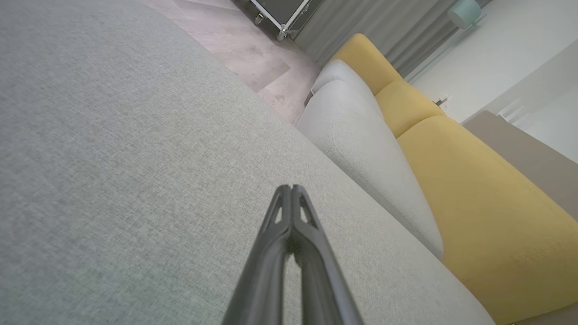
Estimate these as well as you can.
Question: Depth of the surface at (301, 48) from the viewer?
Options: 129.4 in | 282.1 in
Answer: 129.4 in

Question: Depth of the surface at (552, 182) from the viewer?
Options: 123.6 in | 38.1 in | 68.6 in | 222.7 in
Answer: 38.1 in

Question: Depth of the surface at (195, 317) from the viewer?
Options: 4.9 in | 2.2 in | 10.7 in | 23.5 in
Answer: 4.9 in

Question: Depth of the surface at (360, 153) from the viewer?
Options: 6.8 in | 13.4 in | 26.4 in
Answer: 26.4 in

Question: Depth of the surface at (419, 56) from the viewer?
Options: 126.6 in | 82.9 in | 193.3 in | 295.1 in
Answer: 126.6 in

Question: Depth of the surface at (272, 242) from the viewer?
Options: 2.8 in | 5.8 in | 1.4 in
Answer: 2.8 in

